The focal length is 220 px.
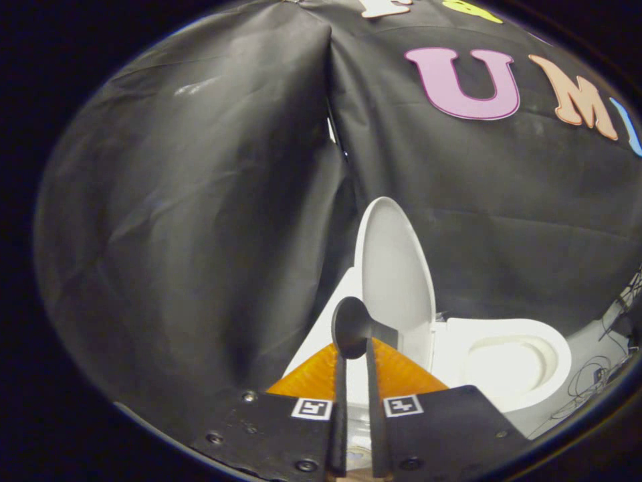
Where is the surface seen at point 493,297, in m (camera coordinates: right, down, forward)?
(0.582, 0.227, 0.541)

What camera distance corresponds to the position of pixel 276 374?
32.7 centimetres

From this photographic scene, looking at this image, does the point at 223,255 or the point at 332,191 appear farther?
the point at 332,191

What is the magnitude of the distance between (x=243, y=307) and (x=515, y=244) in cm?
72.6

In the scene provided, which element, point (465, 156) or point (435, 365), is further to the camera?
point (465, 156)

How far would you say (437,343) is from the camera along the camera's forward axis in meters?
0.435

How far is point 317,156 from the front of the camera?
0.478 m

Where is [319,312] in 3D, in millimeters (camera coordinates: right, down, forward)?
(-8, 166, 416)

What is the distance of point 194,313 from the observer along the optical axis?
25.2cm

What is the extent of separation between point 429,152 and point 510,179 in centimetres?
25.5

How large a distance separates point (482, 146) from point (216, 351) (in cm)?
78.2

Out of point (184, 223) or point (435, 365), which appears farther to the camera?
point (435, 365)

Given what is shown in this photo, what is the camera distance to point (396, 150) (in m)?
0.530

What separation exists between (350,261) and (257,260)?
0.266 meters

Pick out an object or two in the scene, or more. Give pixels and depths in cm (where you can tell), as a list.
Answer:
- black cloth wall (194, 214): 26.7 cm
- toilet (515, 361): 27.8 cm
- dark rounded knob (351, 325)

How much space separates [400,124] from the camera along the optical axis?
1.632 feet

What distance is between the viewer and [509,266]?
479 mm

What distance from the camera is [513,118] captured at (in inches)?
11.80
